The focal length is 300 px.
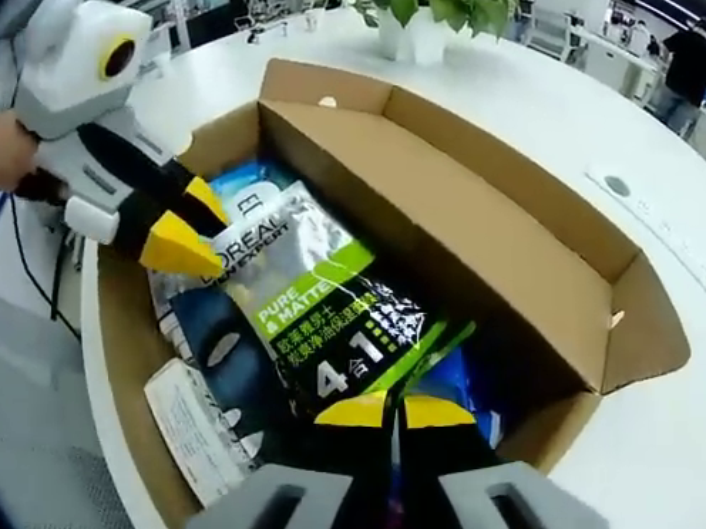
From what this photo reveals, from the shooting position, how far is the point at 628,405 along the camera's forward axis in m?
0.128

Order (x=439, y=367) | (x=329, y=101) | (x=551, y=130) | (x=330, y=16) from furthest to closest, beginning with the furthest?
(x=330, y=16)
(x=551, y=130)
(x=329, y=101)
(x=439, y=367)

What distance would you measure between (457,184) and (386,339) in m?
0.131

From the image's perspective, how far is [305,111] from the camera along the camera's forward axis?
0.224 meters

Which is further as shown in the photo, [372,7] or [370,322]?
[372,7]

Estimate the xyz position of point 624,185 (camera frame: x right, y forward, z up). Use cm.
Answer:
(34.3, 25.7, 10.4)

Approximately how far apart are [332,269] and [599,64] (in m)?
3.145

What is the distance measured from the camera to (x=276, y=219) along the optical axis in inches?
7.01

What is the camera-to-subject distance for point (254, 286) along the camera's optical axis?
158 millimetres

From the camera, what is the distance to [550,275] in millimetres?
133

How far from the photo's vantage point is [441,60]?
506 millimetres

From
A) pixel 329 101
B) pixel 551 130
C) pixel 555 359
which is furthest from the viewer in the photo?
pixel 551 130

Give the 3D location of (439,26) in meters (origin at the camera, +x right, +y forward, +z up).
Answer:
(0.146, 0.424, 0.461)

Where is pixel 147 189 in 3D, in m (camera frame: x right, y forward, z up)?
(-0.132, 0.153, 0.046)

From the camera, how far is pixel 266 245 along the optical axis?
17.2 cm

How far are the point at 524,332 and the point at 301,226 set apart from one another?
0.130 m

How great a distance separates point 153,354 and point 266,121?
0.622 feet

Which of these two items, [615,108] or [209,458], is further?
[615,108]

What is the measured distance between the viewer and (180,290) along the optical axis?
0.169m

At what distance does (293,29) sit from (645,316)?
4.168 feet

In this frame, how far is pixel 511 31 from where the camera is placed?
2.813 metres

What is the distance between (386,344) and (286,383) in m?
0.051

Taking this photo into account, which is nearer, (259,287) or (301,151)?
(259,287)
